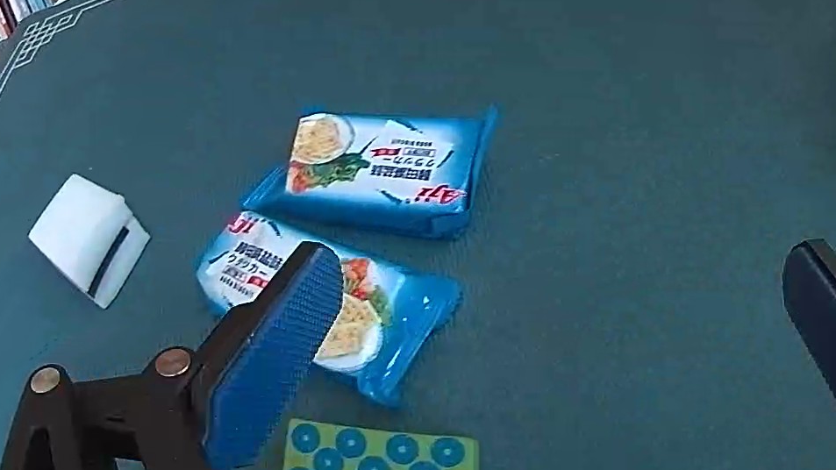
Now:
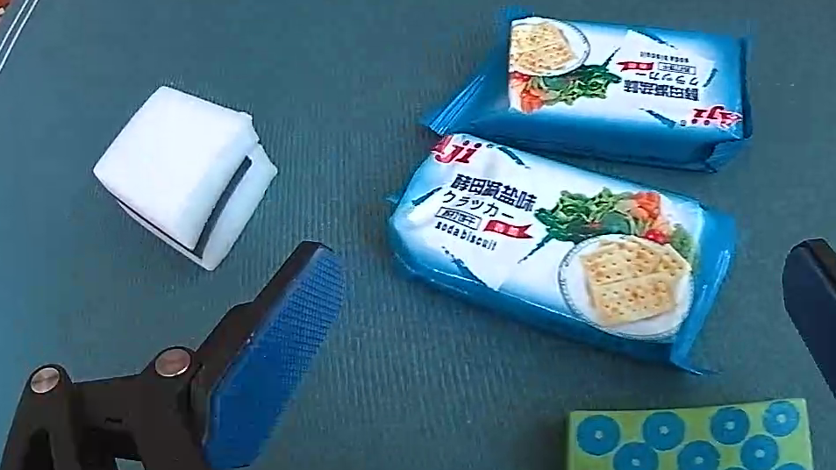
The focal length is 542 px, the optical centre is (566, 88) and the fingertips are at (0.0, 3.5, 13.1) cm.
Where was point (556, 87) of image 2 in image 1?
[320, 173]
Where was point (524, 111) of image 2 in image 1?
[294, 193]
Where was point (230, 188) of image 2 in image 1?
[112, 251]
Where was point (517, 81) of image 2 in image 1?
[293, 168]
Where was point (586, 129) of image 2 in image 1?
[336, 207]
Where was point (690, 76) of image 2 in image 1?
[428, 159]
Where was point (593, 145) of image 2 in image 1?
[344, 218]
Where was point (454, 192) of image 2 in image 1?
[236, 255]
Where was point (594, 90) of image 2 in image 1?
[346, 175]
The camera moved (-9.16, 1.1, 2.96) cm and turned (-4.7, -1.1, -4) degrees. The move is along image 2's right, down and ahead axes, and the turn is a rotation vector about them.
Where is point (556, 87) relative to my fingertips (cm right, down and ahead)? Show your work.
Match in image 1: (320, 173)
Lens distortion: too large to triangulate
Depth by eye ≈ 17.1 cm
Right of the camera = (x - centre x) * depth / focal length = (556 - 566) * 17.1 / 542 = -0.3 cm
Down from the camera = (y - centre y) * depth / focal length = (87 - 88) * 17.1 / 542 = 0.0 cm
From the fingertips = (right, down, depth) - fingertips = (-0.3, 0.0, 17.1) - (0.0, 3.5, 13.1) = (-0.3, -3.5, 4.0) cm
Would closing now pinch that exact spot? no
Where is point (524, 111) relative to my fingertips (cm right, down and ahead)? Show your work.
Match in image 1: (294, 193)
Lens distortion: too large to triangulate
Depth by eye ≈ 16.4 cm
Right of the camera = (x - centre x) * depth / focal length = (524 - 566) * 16.4 / 542 = -1.3 cm
Down from the camera = (y - centre y) * depth / focal length = (111 - 88) * 16.4 / 542 = 0.7 cm
From the fingertips = (right, down, depth) - fingertips = (-1.3, 0.7, 16.4) - (0.0, 3.5, 13.1) = (-1.3, -2.8, 3.3) cm
Would closing now pinch that exact spot? no
